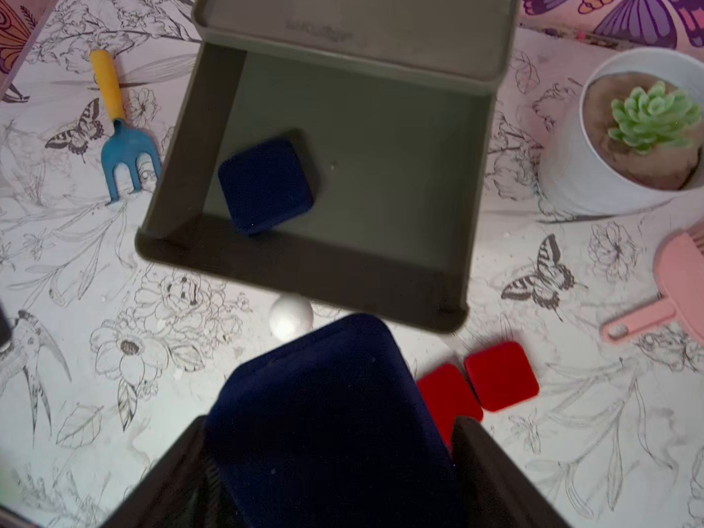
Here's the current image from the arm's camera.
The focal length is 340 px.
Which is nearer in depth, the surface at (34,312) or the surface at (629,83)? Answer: The surface at (629,83)
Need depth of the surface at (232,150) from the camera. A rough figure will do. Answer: 26 centimetres
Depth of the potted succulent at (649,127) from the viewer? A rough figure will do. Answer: 29 centimetres
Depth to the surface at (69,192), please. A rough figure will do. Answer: 42 centimetres
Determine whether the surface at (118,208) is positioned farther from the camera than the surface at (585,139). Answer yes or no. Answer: Yes
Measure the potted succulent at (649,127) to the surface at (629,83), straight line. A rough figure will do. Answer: 6 centimetres
